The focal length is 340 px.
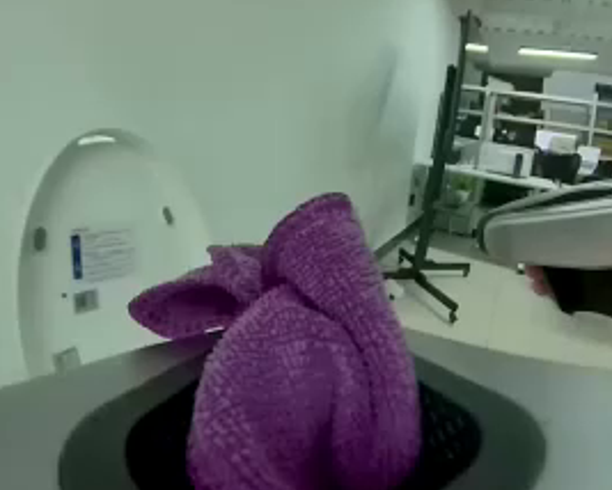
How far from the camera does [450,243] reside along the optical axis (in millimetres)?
2793

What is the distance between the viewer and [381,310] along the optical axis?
7.3 centimetres

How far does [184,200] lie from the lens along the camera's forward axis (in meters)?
0.713

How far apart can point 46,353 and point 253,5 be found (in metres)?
1.017

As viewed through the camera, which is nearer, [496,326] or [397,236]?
[496,326]

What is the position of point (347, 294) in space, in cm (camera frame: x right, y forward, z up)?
(0.8, 7.3, -1.0)

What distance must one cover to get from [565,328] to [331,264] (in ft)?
7.520

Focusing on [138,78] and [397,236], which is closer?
[138,78]

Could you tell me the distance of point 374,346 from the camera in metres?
0.071

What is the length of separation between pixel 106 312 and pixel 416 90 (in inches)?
88.93

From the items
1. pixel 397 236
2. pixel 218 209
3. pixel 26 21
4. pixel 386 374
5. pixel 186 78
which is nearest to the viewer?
pixel 386 374

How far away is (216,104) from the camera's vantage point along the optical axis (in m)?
0.893

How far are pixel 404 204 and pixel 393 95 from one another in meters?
0.917

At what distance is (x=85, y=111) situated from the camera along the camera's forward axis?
24.42 inches

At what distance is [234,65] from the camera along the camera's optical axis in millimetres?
898

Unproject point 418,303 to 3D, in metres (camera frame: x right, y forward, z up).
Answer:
(0.644, 2.011, -0.353)

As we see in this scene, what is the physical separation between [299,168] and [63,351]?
3.259ft

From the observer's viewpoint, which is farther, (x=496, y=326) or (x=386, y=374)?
(x=496, y=326)

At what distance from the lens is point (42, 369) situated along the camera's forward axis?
0.502 meters

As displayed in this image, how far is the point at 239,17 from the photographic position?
84.5 centimetres

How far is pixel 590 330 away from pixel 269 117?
6.906 ft

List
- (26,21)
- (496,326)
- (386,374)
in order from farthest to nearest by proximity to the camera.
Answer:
(496,326), (26,21), (386,374)

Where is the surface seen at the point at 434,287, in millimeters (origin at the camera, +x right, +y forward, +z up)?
(733, 1980, -262)
